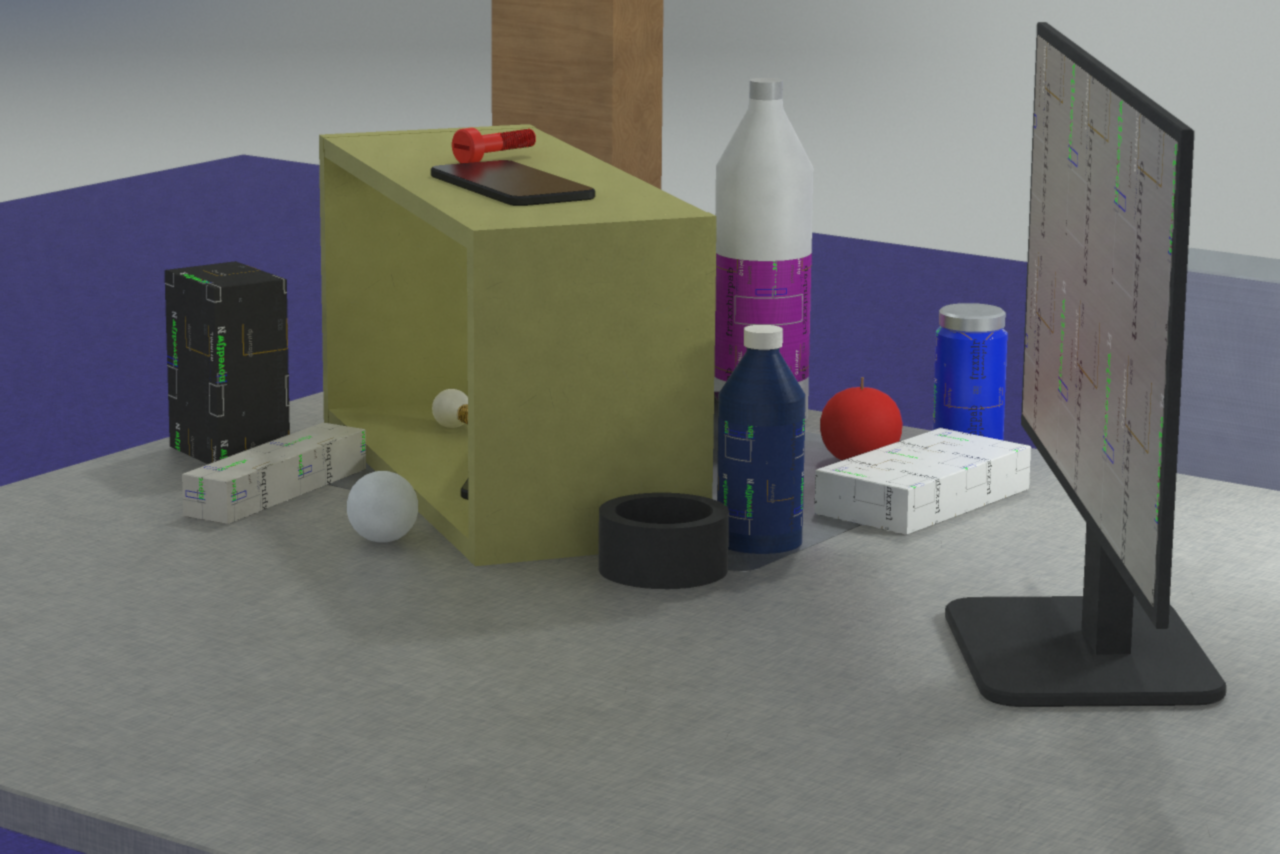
distance from camera to the phone at pixel 512,183:
8.3 ft
the monitor at pixel 1101,398-the bulb at pixel 451,408 closer to camera:
the monitor
the bolt at pixel 479,145 camera range:
8.7 ft
d(the phone at pixel 512,183, the monitor at pixel 1101,398):
1.9 ft
range to point 305,549:
8.2 ft
measured distance the bulb at pixel 451,408 to point 305,549:
1.0 ft
point 1261,275 distance from viewpoint:
18.1 ft
range to point 473,274:
7.9 ft
